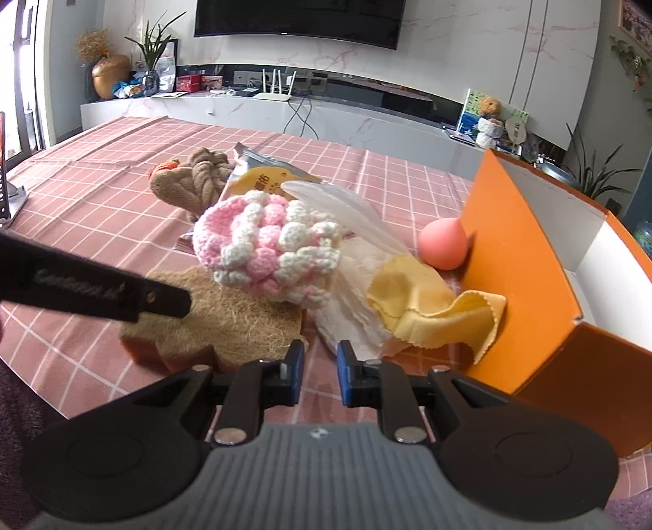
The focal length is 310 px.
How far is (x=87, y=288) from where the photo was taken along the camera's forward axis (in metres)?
0.090

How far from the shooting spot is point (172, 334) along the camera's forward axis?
0.531 feet

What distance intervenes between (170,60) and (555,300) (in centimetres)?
234.2

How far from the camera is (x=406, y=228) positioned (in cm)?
36.1

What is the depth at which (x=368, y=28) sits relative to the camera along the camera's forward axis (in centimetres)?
124.2

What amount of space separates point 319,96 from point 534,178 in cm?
159.0

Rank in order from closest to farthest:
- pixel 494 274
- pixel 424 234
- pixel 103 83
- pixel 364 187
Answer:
pixel 494 274 < pixel 424 234 < pixel 364 187 < pixel 103 83

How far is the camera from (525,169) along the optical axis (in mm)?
307

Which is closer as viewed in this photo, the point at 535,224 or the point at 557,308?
the point at 557,308

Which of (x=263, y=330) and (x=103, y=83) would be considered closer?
(x=263, y=330)

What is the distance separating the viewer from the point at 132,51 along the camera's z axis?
5.004 ft

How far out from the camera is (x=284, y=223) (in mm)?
195

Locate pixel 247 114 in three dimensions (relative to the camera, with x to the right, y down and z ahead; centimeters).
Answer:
(-43.0, -83.7, 151.7)

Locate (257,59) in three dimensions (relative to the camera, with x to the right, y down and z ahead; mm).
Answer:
(-414, -1262, 1543)

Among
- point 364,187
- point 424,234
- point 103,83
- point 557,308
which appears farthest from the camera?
point 103,83

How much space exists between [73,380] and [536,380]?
0.923 feet

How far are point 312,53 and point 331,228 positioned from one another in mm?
1762

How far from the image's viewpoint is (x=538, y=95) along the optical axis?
1267mm

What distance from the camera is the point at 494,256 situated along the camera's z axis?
0.719 ft

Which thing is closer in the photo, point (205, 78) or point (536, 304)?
point (536, 304)

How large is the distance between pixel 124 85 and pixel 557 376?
2.492 m

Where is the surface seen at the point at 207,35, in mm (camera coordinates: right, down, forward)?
(-718, -1414, 1378)

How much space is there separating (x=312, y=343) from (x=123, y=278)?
13.8 cm
